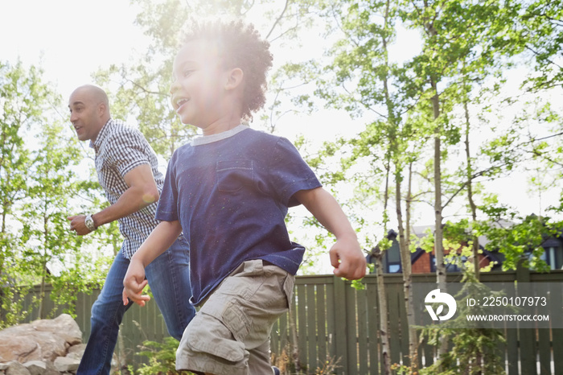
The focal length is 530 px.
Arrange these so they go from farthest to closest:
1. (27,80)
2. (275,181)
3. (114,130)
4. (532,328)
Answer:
(27,80) → (532,328) → (114,130) → (275,181)

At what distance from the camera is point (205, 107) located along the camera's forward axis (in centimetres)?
195

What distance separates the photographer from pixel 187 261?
104 inches

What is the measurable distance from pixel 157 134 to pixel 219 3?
2485 mm

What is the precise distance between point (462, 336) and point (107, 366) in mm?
3998

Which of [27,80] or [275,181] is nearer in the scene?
[275,181]

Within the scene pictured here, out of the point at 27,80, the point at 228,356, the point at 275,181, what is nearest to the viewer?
the point at 228,356

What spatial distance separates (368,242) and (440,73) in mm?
2424

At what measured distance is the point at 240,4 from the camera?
8.72 metres

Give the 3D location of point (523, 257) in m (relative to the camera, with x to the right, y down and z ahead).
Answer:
(3.53, 1.02, 7.69)

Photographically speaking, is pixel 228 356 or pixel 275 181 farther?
pixel 275 181

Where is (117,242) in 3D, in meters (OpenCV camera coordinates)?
(-2.83, 0.95, 9.09)

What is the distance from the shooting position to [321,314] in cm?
880

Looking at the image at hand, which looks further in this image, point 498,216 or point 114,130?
point 498,216

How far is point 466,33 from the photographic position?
253 inches

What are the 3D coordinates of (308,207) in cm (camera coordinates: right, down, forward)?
(9, 6, 173)

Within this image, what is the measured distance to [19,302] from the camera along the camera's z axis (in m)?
9.73

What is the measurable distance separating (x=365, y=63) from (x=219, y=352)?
630 cm

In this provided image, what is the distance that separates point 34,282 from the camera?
1114cm

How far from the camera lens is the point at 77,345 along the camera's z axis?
6969 millimetres

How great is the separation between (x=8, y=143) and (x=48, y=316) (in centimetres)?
339

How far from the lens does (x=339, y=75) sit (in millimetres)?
7402

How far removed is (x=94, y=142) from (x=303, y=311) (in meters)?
6.58
